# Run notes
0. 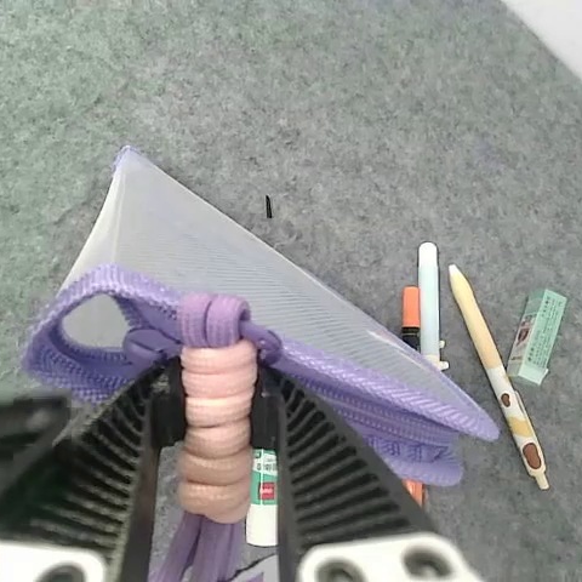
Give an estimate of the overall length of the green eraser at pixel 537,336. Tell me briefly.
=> Looks like 6.0 cm.
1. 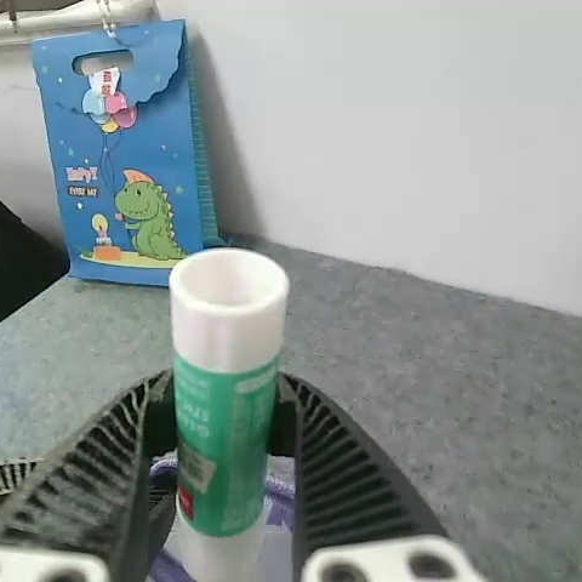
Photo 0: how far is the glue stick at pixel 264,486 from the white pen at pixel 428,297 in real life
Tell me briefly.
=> I'd say 14.9 cm.
